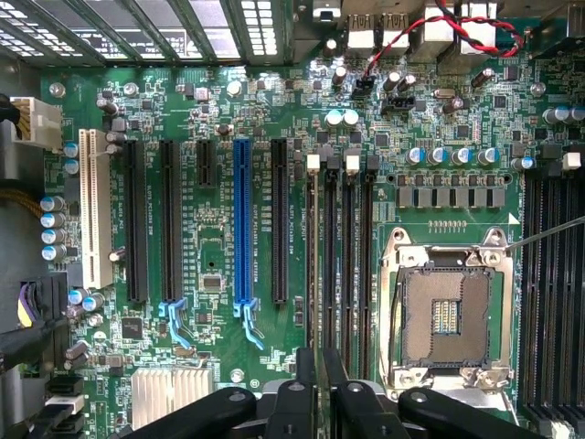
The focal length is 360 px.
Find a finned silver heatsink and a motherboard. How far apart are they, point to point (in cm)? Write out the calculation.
Finned silver heatsink: pixel (161, 390), depth ≈ 20.5 cm
Motherboard: pixel (252, 214), depth ≈ 20.7 cm
Offset across the image ≈ 11.4 cm
Depth offset = 20.7 - 20.5 = 0.2 cm
Distance = √(offset across the image² + depth offset²) = √(11.4² + 0.2²) = 11.4 cm
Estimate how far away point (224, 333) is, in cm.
21.1
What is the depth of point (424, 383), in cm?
20.7
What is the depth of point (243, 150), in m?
0.198
